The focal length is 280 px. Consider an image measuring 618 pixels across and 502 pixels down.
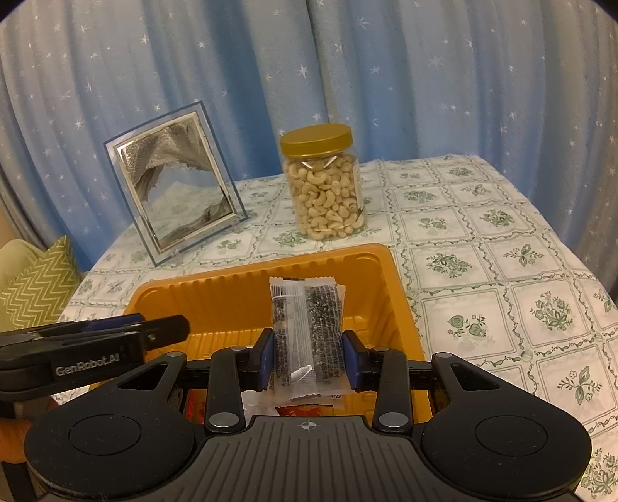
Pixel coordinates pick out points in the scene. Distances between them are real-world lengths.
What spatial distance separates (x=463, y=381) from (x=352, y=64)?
0.610 metres

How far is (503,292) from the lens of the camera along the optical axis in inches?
9.76

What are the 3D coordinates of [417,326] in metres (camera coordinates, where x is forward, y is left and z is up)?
(0.250, -0.102, -0.055)

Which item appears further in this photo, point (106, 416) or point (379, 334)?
point (379, 334)

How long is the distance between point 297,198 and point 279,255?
0.080m

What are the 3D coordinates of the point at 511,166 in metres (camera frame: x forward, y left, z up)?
(0.598, -0.544, 0.268)

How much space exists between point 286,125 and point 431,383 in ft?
1.940

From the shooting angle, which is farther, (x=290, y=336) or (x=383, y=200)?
(x=383, y=200)

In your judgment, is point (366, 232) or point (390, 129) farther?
point (390, 129)

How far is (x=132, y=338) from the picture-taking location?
0.130 meters

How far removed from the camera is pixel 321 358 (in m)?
0.128

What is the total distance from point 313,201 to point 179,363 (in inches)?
11.88

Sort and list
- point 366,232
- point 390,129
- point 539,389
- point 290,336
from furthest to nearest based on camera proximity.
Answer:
1. point 390,129
2. point 366,232
3. point 539,389
4. point 290,336

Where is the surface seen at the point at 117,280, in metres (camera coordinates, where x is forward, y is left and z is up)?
(0.422, 0.328, -0.023)

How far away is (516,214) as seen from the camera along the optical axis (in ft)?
1.096

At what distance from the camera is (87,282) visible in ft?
1.451

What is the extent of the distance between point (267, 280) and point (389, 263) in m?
0.111

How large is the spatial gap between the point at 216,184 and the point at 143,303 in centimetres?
23.1

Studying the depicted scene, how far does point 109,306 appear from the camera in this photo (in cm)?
37.1

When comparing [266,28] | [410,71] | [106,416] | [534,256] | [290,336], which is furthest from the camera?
[410,71]

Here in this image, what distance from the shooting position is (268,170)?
67.2 centimetres

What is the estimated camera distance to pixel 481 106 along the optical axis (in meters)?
0.479

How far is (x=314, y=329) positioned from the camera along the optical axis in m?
0.137
